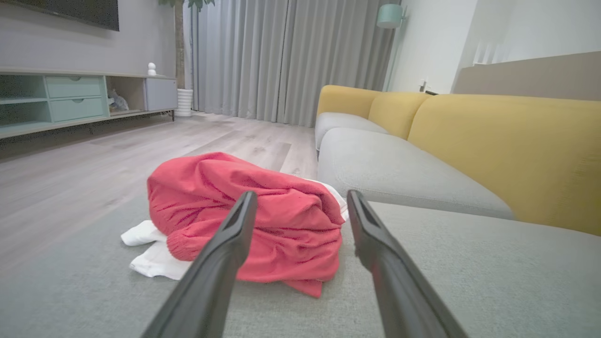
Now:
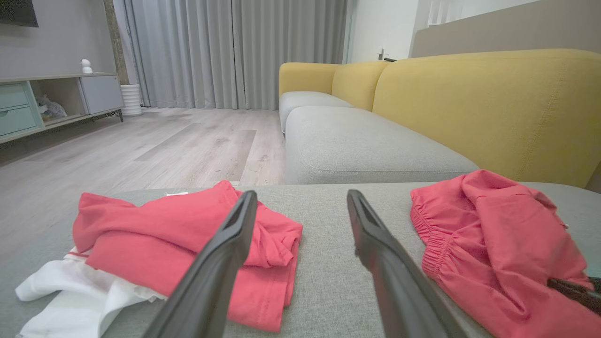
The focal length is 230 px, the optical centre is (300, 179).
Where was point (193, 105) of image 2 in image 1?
[236, 114]
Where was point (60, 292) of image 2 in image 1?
[155, 242]
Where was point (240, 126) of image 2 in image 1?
[277, 139]
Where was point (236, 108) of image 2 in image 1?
[275, 121]
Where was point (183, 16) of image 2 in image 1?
[241, 34]
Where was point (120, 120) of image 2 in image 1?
[172, 119]
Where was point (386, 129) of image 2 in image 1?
[419, 159]
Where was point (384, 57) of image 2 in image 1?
[425, 90]
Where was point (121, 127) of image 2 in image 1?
[172, 125]
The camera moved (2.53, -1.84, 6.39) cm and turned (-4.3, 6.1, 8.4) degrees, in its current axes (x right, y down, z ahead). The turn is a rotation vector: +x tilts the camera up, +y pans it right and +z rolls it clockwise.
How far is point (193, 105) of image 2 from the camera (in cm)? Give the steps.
Same point in image 1: (236, 114)
Lens distortion: small
Without the rotation = (236, 114) rotated by (4.3, -6.1, -8.4) degrees = (196, 105)
Disparity in x = 196 - 193 = 3 px, too small to triangulate
Depth by eye ≈ 345.4 cm
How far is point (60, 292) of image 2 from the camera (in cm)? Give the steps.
Same point in image 1: (155, 242)
Lens distortion: too large to triangulate
Depth by eye ≈ 19.6 cm
